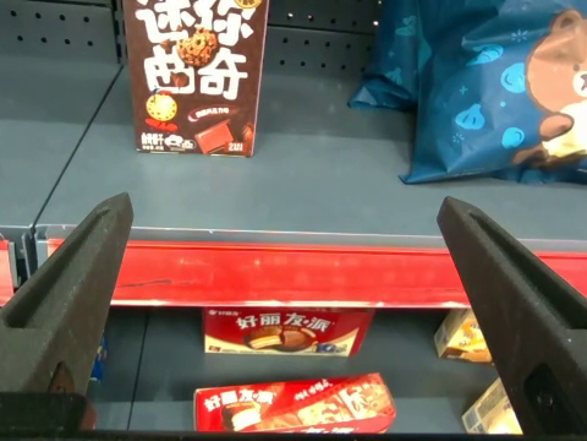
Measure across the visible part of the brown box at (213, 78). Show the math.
Real size ≈ 8.9 cm
Edges: (131, 78), (259, 78)
Size in the image = 259 - 131 = 128 px
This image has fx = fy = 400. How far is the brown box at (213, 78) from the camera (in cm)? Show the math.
Depth = focal length · real size / size in the image = 400 · 8.9 / 128 = 27.8 cm
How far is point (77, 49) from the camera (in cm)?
44.6
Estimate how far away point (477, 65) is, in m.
0.288
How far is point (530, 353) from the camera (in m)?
0.081
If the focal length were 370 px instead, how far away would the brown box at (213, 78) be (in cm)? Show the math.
Depth = focal length · real size / size in the image = 370 · 8.9 / 128 = 25.7 cm
